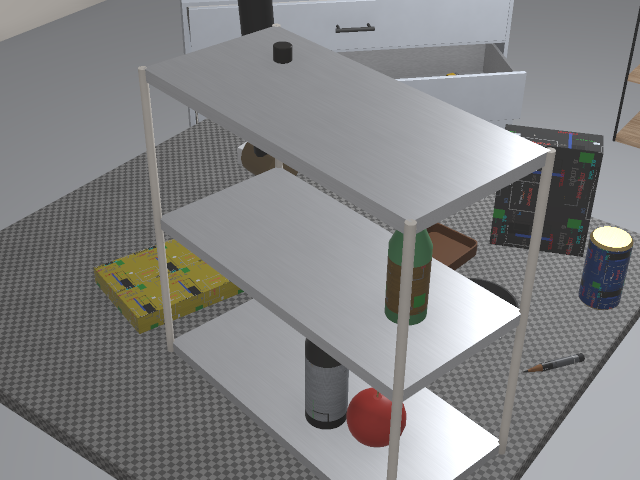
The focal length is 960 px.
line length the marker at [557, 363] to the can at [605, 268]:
18 cm.
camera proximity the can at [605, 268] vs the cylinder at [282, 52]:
The cylinder.
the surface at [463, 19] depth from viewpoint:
252 cm.
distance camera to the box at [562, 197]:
160 cm.
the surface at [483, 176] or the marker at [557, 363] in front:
The surface at [483, 176].
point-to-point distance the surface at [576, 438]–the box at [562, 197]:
79 cm.
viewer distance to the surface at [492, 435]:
129 cm.
